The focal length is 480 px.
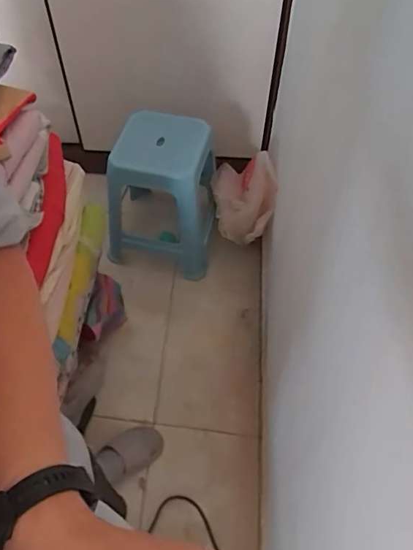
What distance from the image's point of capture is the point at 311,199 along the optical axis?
4.236 ft

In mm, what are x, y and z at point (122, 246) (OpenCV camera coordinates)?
(-311, -107, 1725)

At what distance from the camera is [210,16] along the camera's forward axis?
1574mm

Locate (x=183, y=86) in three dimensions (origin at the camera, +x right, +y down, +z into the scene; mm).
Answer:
(-98, -763, 1887)

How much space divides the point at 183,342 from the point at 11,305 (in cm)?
135.4

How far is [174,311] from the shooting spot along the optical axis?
175.4 cm

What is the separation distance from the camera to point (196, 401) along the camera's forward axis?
59.07 inches

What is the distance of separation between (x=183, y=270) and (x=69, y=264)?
68.4 centimetres

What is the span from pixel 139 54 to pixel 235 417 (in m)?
1.273

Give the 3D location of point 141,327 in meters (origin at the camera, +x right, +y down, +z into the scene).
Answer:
(-0.237, 0.183, 1.711)

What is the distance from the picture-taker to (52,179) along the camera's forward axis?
3.630 ft

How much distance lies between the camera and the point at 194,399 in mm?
1508

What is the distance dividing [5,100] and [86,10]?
791 millimetres

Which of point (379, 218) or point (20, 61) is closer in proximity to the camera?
point (379, 218)

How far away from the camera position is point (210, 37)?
1.673 m

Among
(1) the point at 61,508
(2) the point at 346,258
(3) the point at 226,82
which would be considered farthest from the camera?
(3) the point at 226,82

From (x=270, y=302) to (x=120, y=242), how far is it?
1.849ft

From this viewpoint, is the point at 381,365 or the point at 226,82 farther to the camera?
the point at 226,82

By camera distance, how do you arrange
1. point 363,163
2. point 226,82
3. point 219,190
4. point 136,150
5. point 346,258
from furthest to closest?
point 226,82
point 219,190
point 136,150
point 346,258
point 363,163

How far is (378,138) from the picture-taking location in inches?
39.15

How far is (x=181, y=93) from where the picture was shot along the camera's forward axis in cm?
191.3

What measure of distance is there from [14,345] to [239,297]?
1.392 meters

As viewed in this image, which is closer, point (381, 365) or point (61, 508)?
point (61, 508)
